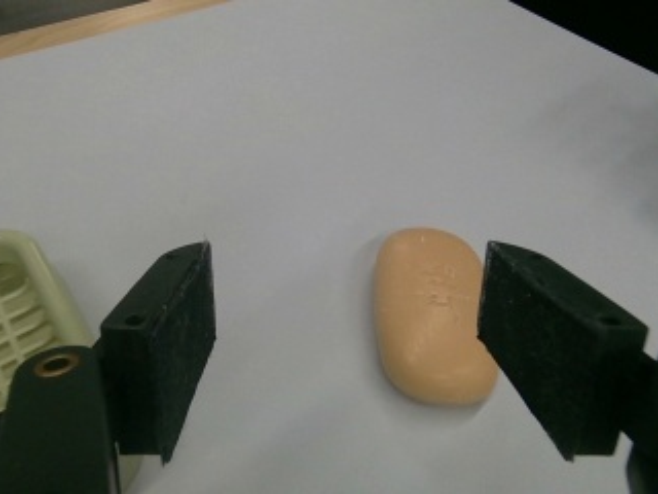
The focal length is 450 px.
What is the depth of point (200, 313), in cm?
9.1
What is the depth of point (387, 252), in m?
0.224
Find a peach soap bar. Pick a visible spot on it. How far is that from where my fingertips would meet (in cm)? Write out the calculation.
Where the fingertips would meet: pixel (338, 276), depth ≈ 11.4 cm
Peach soap bar: pixel (436, 363), depth ≈ 18.8 cm
Ahead = object depth - fingertip depth = 18.8 - 11.4 = 7.4 cm
Right of the fingertips ≈ 4.8 cm
Down from the fingertips ≈ 4.1 cm
Straight-line distance = sqrt(ahead^2 + right^2 + down^2) = sqrt(7.4^2 + 4.8^2 + 4.1^2) = 9.7 cm
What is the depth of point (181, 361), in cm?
8.0
